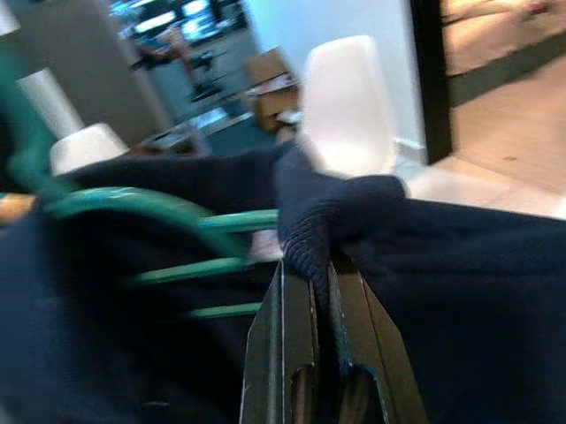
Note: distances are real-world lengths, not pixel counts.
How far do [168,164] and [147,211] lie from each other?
0.073 feet

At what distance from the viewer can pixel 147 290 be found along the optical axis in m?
0.119

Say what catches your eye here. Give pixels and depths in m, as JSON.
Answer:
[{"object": "fabric", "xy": [337, 221], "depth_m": 0.083}]

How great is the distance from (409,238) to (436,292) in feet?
0.056

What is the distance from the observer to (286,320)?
68 mm

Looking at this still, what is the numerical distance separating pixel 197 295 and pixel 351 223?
6.4 cm

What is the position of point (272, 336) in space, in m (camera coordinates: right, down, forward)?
(-0.002, 0.024, 0.066)

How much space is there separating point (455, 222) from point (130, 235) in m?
0.099

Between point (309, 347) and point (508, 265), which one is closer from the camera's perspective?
point (309, 347)

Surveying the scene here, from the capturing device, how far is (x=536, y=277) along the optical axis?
3.83 inches

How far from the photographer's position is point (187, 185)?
4.70 inches

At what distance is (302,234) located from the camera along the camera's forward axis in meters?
0.078

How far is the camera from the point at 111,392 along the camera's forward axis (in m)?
0.091

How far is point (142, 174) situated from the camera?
116 millimetres

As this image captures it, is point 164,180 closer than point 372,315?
No

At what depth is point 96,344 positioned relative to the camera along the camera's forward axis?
9.4cm

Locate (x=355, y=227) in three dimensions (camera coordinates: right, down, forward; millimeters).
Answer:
(18, 5, 88)

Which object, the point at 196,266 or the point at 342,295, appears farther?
the point at 196,266
